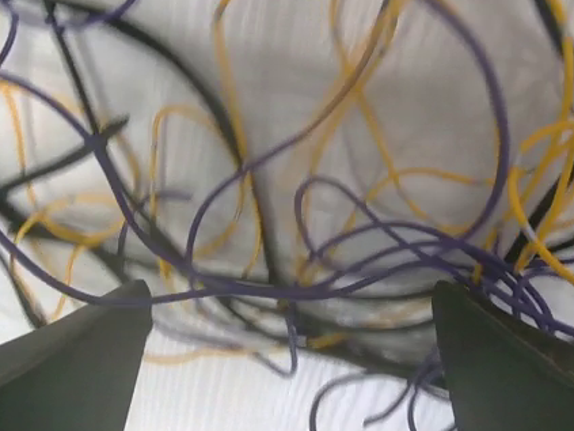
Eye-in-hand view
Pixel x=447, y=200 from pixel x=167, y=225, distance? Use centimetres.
9.9 centimeters
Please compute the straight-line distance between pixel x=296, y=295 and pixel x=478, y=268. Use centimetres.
6.3 centimeters
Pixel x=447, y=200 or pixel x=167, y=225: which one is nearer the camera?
Pixel x=447, y=200
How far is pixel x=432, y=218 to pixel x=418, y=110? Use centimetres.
3.4 centimeters
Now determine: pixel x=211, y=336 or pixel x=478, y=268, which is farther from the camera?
Pixel x=211, y=336
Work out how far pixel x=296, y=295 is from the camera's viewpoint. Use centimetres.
19.2 centimeters
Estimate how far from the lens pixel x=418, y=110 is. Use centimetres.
16.0 centimeters
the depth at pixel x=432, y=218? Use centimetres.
16.9 centimeters
